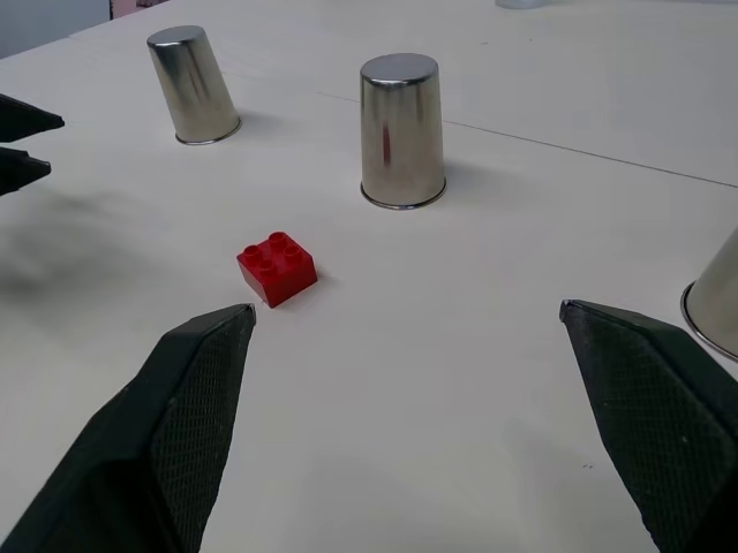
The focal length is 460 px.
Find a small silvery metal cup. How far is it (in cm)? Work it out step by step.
Position in the image: (205, 118)
Edges: (164, 94), (221, 75)
Apparent size = √((221 - 164)² + (94 - 75)²) = 60 px
Real size ≈ 4.6 cm
Distance = focal length · real size / apparent size = 460 · 4.6 / 60 = 35.3 cm
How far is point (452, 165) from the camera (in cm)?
30.7
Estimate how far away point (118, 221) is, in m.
0.300
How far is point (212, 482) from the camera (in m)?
0.076
